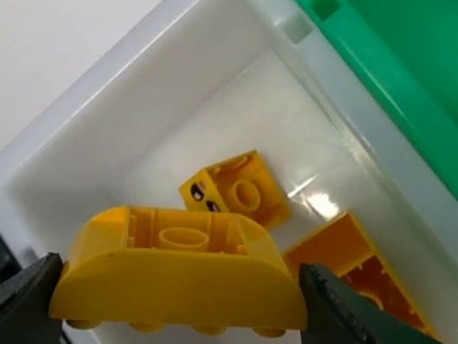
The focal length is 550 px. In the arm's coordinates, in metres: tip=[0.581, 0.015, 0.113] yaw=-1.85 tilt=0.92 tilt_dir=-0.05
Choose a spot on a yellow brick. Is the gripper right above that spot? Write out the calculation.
Yellow brick: pixel (181, 265)
Going straight down, the gripper lands at: (183, 270)
Error right in the image: about 0.010 m
Error up in the image: about 0.005 m
Image right, in the arm's axes = (cos(yaw), sin(yaw)) = (cos(-1.85), sin(-1.85)) = (-0.276, -0.961)
Image up, in the arm's axes = (-sin(yaw), cos(yaw)) = (0.961, -0.276)
Move = error right * image right + error up * image up = 0.010 * (-0.276, -0.961) + 0.005 * (0.961, -0.276) = (0.002, -0.011) m
Target = tip + move = (0.581, 0.015) + (0.002, -0.011) = (0.583, 0.004) m
Distance to move = sqrt(0.002^2 + (-0.011)^2) = 0.011 m
Lined up (within 0.02 m)? 0.011 < 0.02, so yes
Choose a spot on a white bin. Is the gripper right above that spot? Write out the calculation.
White bin: pixel (126, 90)
Going straight down, the gripper lands at: (183, 270)
Error right in the image: about -0.031 m
Error up in the image: about 0.056 m
Image right, in the arm's axes = (cos(yaw), sin(yaw)) = (cos(-1.85), sin(-1.85)) = (-0.276, -0.961)
Image up, in the arm's axes = (-sin(yaw), cos(yaw)) = (0.961, -0.276)
Move = error right * image right + error up * image up = -0.031 * (-0.276, -0.961) + 0.056 * (0.961, -0.276) = (0.062, 0.014) m
Target = tip + move = (0.581, 0.015) + (0.062, 0.014) = (0.643, 0.029) m
Distance to move = sqrt(0.062^2 + 0.014^2) = 0.064 m
Lined up (within 0.02 m)? 0.064 >= 0.02, so no
